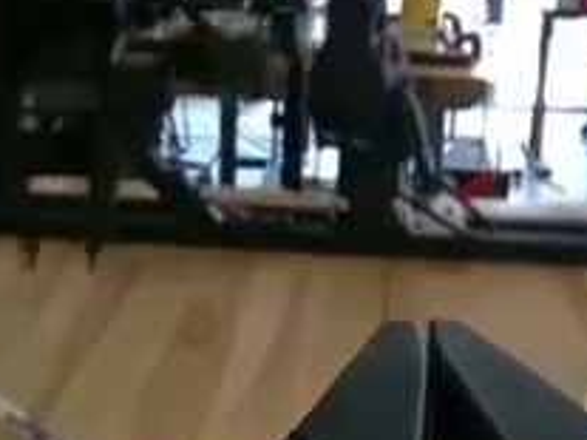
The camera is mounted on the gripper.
Of the surface at (440,89) and the surface at (372,21), which has the smaller depth? -> The surface at (372,21).
From where this photo was taken, how far away is the surface at (577,271)? -> 74.7 cm.
Which one is closer to the lens, the surface at (129,239) or the surface at (114,339), in this image? -> The surface at (114,339).
Determine whether the surface at (52,285) or the surface at (1,202) is closer to the camera. -> The surface at (52,285).
What distance separates the surface at (577,271) from the surface at (1,202)? -> 49.7 cm.
